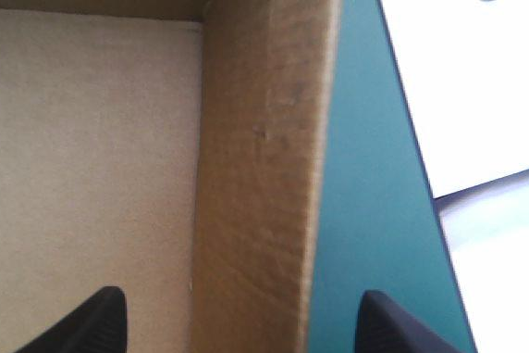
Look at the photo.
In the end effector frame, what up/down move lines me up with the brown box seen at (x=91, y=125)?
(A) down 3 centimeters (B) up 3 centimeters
(B) up 3 centimeters

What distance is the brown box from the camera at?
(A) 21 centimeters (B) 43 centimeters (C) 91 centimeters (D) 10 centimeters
(A) 21 centimeters

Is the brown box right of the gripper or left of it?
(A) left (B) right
(A) left

